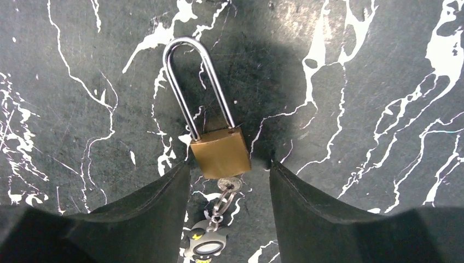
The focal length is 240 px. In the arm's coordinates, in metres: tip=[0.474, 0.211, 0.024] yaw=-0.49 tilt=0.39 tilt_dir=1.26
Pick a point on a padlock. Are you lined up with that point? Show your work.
Padlock: at (220, 150)
Where the gripper would land: (219, 162)
Offset right in the picture ~ 0.002 m
Offset up in the picture ~ 0.016 m
Picture right, in the arm's axes = (cos(yaw), sin(yaw)) = (cos(-0.49), sin(-0.49)) = (0.882, -0.471)
Picture up, in the arm's axes = (-sin(yaw), cos(yaw)) = (0.471, 0.882)
Move = offset right * picture right + offset up * picture up = 0.002 * (0.882, -0.471) + 0.016 * (0.471, 0.882) = (0.009, 0.013) m
Target = tip + move = (0.474, 0.211) + (0.009, 0.013) = (0.483, 0.224) m
Distance to move = sqrt(0.009**2 + 0.013**2) = 0.016 m
Lined up (within 0.02 m)? 0.016 < 0.02, so yes
